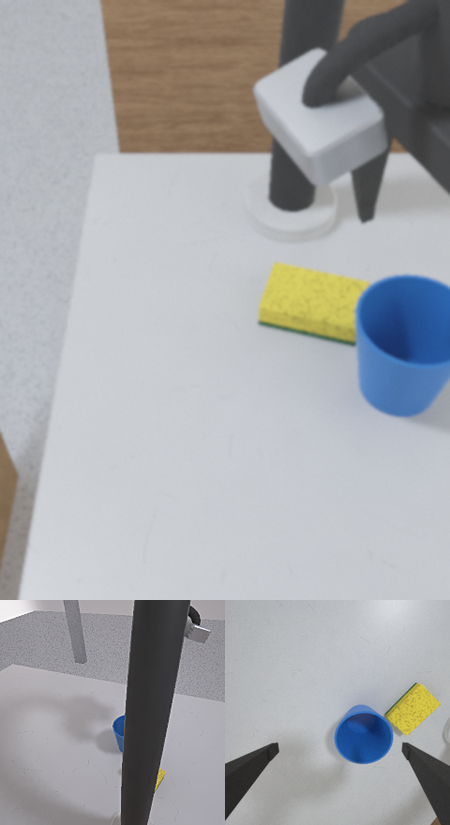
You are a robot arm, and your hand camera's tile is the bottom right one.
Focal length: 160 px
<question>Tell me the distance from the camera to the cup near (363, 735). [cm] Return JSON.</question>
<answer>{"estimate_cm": 30.7}</answer>
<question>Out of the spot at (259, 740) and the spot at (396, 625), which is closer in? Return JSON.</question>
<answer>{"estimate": "spot at (396, 625)"}</answer>
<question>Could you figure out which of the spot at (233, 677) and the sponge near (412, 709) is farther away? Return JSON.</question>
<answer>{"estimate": "spot at (233, 677)"}</answer>
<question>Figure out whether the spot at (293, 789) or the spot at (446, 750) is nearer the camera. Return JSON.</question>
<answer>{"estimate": "spot at (446, 750)"}</answer>
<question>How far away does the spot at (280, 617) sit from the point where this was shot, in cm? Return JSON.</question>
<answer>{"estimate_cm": 26.8}</answer>
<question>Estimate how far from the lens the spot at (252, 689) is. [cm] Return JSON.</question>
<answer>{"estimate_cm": 31.2}</answer>
